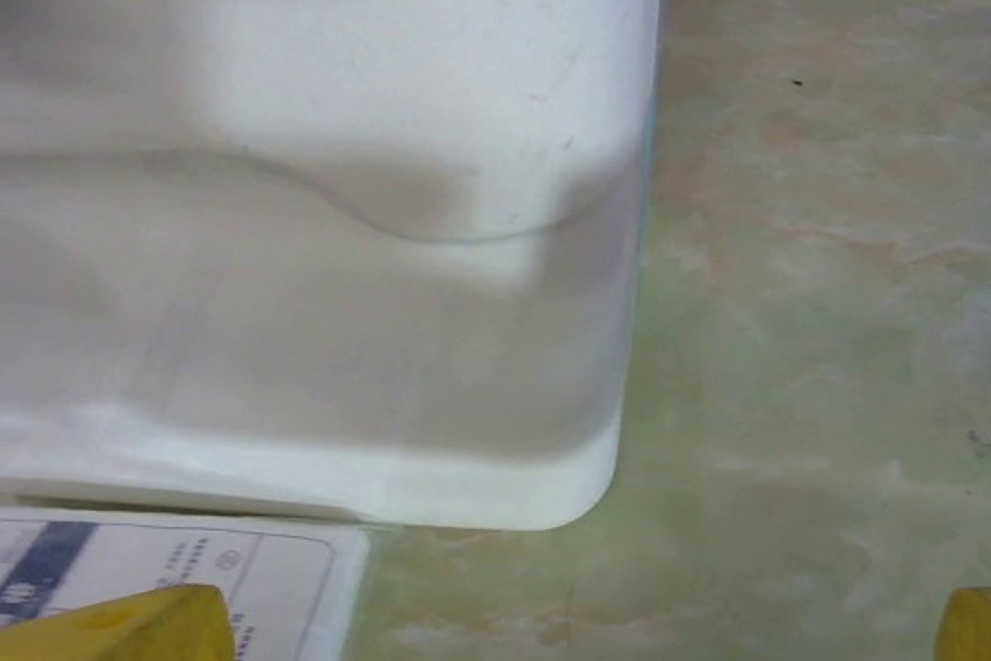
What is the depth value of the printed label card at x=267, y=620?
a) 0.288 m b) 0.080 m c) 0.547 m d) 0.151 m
d
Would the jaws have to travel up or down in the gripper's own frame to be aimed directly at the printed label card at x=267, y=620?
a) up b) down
b
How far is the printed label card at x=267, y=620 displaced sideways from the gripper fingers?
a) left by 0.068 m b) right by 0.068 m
a
